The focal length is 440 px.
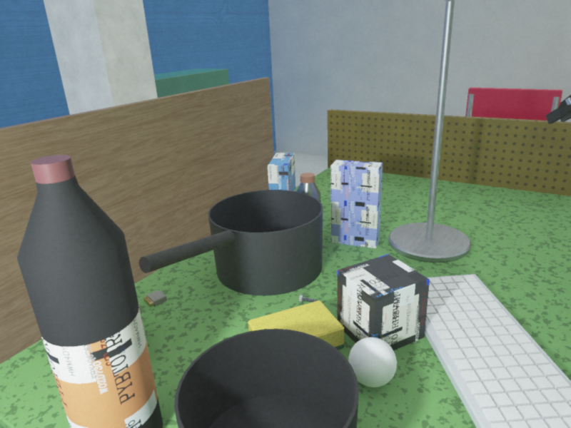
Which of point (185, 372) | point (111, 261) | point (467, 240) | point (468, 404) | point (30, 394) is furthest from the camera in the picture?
point (467, 240)

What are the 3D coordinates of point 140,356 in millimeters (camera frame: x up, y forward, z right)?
(-139, 429, -142)

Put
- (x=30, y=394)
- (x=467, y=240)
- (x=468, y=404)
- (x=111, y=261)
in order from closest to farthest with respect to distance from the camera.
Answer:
(x=111, y=261) → (x=468, y=404) → (x=30, y=394) → (x=467, y=240)

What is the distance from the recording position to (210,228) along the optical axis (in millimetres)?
741

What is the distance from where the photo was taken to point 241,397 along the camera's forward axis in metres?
0.509

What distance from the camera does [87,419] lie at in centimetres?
41.5

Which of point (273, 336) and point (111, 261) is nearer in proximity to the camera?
point (111, 261)

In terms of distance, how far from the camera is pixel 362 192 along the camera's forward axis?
2.705 ft

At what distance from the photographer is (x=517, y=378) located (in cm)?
51.2

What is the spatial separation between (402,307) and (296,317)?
14.3 centimetres

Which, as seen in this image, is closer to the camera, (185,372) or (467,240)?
(185,372)

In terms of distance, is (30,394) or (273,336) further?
(30,394)

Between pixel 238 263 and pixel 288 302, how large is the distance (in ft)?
0.332

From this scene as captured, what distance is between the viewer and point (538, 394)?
0.485 meters

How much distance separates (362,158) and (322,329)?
2.704 ft

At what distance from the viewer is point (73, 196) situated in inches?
14.40

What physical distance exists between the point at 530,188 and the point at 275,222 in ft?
2.228

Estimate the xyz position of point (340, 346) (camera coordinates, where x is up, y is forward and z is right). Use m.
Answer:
(-0.178, 0.591, 0.074)

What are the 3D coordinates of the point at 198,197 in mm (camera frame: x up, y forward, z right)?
(45, 1221, -241)

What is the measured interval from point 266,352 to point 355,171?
16.64 inches

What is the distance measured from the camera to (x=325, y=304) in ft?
2.272

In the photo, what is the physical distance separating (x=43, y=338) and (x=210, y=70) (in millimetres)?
2529

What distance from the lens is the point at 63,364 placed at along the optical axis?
0.391 m
